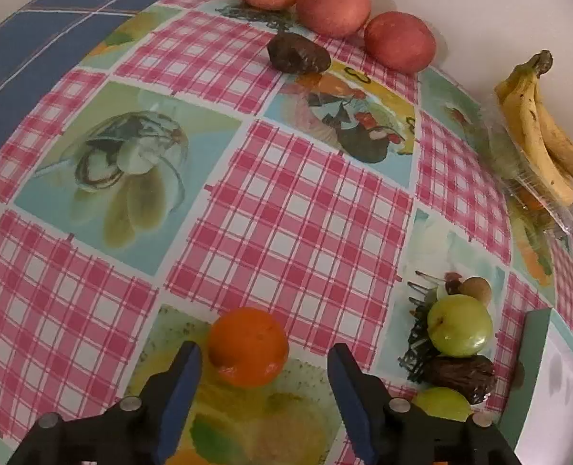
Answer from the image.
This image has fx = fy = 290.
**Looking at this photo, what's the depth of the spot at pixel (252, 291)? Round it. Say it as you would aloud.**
Six inches.

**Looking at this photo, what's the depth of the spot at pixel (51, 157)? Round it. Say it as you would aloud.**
Six inches.

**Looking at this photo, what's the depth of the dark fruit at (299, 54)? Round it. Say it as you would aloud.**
Seven inches.

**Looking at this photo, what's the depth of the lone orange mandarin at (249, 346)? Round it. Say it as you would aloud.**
Four inches.

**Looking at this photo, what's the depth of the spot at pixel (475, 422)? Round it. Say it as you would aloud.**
Two inches.

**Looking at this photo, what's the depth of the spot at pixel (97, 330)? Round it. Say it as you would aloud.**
Five inches.

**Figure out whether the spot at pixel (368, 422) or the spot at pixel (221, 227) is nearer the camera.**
The spot at pixel (368, 422).

